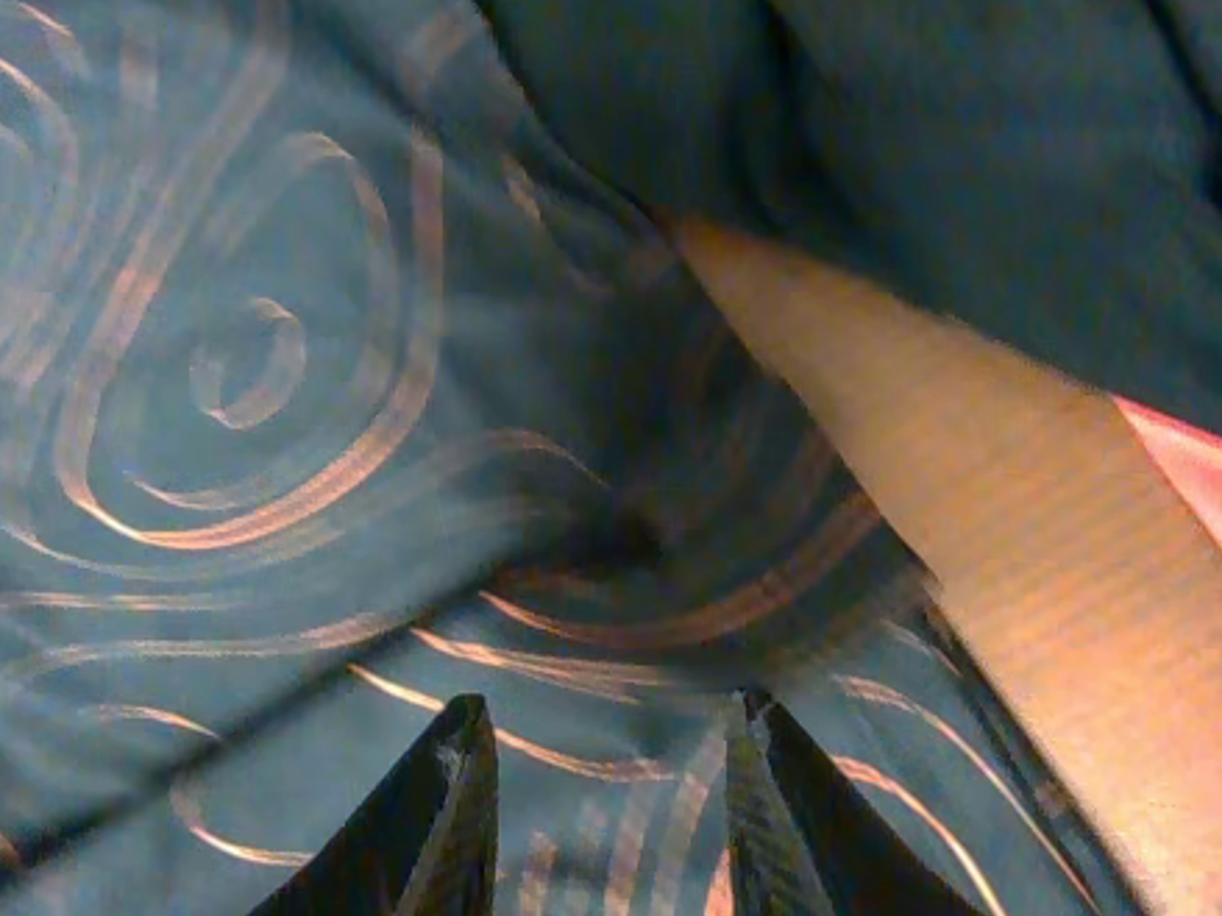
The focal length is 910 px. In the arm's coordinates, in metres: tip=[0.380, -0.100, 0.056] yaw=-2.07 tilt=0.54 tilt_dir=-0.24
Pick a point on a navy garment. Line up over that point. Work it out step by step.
Navy garment: pixel (1134, 140)
Going straight down, the gripper lands at: (663, 662)
Error right in the image ≈ 0.072 m
Error up in the image ≈ 0.081 m
Image right, in the arm's axes = (cos(yaw), sin(yaw)) = (cos(-2.07), sin(-2.07)) = (-0.479, -0.878)
Image up, in the arm's axes = (-sin(yaw), cos(yaw)) = (0.878, -0.479)
Move = error right × image right + error up × image up = 0.072 × (-0.479, -0.878) + 0.081 × (0.878, -0.479) = (0.037, -0.102) m
Target = tip + move = (0.380, -0.100) + (0.037, -0.102) = (0.417, -0.202) m
Length of the move = √(0.037² + (-0.102)²) = 0.109 m
Lined up before the move (within 0.02 m)? 0.109 ≥ 0.02, so no
